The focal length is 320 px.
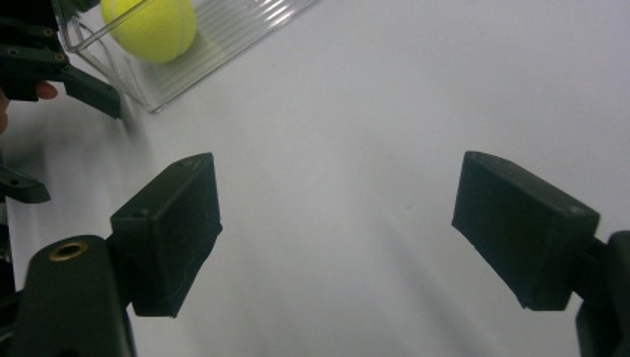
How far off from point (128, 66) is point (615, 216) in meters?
0.367

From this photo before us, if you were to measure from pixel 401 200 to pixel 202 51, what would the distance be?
0.217 meters

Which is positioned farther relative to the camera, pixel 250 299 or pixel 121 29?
pixel 121 29

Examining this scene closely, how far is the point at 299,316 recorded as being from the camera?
0.170 meters

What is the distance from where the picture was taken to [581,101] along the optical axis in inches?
7.01

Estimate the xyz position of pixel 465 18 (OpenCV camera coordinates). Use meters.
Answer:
(0.106, -0.112, 0.224)

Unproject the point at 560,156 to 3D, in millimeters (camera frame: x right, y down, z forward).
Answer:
(130, -11, 169)

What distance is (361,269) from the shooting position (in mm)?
171

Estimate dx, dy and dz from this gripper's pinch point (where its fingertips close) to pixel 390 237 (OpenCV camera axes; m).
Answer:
(0.032, 0.025, 0.063)

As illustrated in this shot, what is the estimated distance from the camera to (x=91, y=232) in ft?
0.765

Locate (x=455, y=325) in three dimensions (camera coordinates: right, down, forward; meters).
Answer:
(0.066, 0.069, 0.150)

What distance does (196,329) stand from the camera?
7.15 inches

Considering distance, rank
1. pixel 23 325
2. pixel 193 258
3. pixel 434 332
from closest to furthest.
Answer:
pixel 23 325 < pixel 193 258 < pixel 434 332

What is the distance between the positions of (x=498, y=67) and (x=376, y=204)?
117mm

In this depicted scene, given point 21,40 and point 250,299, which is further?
point 21,40

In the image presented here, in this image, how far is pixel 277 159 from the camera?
216 mm

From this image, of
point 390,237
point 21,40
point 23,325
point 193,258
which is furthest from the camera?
point 21,40

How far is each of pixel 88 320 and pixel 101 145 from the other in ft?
0.877

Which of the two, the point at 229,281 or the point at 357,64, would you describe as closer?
the point at 229,281

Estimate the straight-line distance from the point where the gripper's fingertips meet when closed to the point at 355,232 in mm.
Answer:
74

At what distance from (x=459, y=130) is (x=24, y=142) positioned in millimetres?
378

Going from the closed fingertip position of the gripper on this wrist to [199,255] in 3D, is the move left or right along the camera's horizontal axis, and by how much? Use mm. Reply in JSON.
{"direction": "left", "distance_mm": 40}

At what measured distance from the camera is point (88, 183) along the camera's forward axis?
0.840ft

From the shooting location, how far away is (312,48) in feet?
0.826

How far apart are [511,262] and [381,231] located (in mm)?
100

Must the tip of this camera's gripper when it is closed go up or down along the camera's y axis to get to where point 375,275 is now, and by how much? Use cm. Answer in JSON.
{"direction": "down", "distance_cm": 4.4}

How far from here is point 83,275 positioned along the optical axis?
0.060 meters
